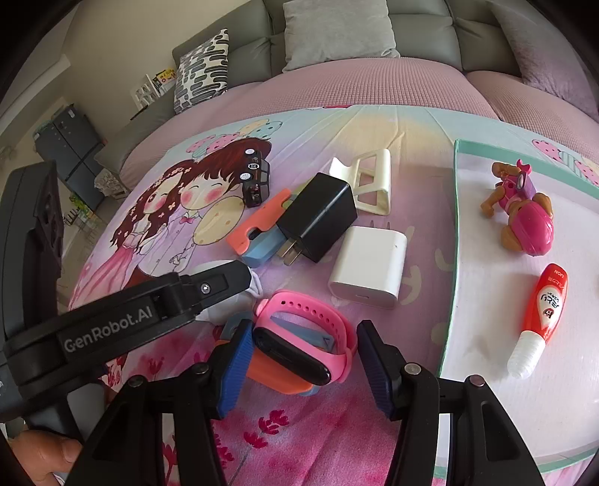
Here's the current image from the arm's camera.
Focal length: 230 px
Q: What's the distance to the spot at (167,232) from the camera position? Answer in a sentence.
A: From the viewpoint of this photo, the spot at (167,232) is 25.5 centimetres away.
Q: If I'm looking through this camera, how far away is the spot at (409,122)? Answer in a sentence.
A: Seen from the camera, the spot at (409,122) lies at a depth of 22.0 centimetres.
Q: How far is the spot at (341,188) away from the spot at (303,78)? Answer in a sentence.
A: The actual distance between the spot at (341,188) and the spot at (303,78) is close to 55.3 centimetres.
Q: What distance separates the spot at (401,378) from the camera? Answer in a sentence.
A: The distance between the lens and the spot at (401,378) is 7.0 centimetres.
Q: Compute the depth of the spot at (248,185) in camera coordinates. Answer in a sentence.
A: The depth of the spot at (248,185) is 19.6 centimetres.
